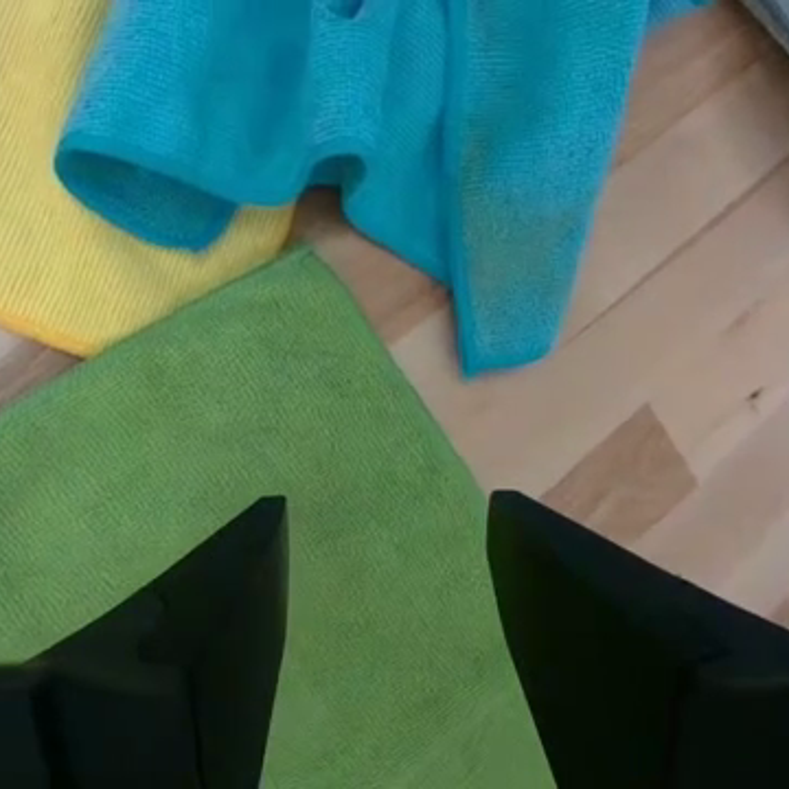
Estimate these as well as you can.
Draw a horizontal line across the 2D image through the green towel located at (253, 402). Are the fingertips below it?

Yes

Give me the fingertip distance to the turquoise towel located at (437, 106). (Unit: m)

Around 0.190 meters

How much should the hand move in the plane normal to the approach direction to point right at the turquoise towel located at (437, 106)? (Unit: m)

Right 0.031 meters / up 0.068 meters

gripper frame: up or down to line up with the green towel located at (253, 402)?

Down

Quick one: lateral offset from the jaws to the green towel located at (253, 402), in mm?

Left 34 millimeters

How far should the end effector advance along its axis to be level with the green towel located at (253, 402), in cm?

Around 14.0 centimeters

